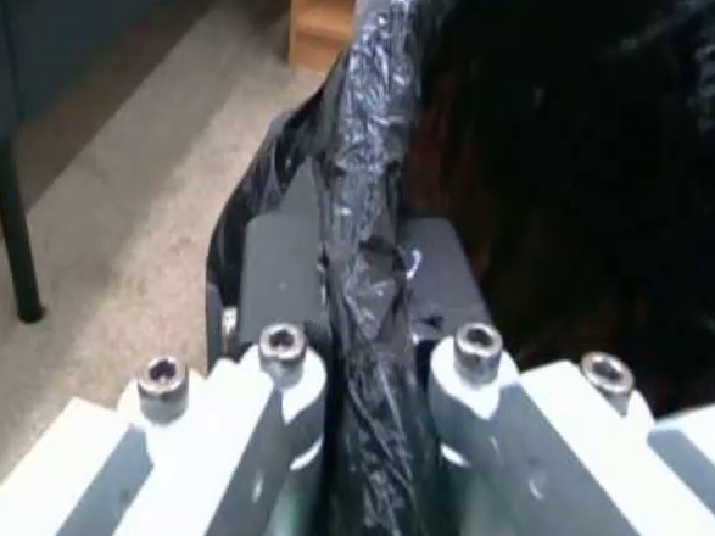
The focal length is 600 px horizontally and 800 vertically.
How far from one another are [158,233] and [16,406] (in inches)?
9.81

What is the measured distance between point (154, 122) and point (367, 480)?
904mm

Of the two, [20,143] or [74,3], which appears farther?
[20,143]

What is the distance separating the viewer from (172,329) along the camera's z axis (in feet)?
2.16

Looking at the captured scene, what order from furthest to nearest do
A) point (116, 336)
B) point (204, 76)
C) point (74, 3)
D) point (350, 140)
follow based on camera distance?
point (204, 76) > point (116, 336) > point (74, 3) > point (350, 140)

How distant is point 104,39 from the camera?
638 mm

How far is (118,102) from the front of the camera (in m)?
0.93

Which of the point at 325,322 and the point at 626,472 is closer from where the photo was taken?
the point at 626,472

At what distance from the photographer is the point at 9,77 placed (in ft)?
1.59

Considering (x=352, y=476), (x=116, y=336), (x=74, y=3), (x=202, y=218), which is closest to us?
(x=352, y=476)

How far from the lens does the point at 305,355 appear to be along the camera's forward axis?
0.10 meters

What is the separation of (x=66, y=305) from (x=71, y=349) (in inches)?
2.20

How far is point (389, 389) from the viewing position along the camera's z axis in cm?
9.8

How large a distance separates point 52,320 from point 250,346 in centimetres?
62.6

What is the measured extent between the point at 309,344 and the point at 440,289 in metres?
0.03

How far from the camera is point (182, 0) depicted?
1.22m

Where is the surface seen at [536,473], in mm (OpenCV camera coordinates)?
(24, 21, 86)

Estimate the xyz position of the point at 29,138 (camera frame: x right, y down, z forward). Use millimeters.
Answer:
(-494, -145, 833)

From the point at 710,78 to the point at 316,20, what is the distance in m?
0.96

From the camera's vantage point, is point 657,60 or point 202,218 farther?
point 202,218

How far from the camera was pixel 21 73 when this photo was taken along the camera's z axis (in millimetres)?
499

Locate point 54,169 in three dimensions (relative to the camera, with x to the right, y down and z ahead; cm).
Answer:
(-43.4, -10.4, 79.7)

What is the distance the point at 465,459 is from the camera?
0.323ft
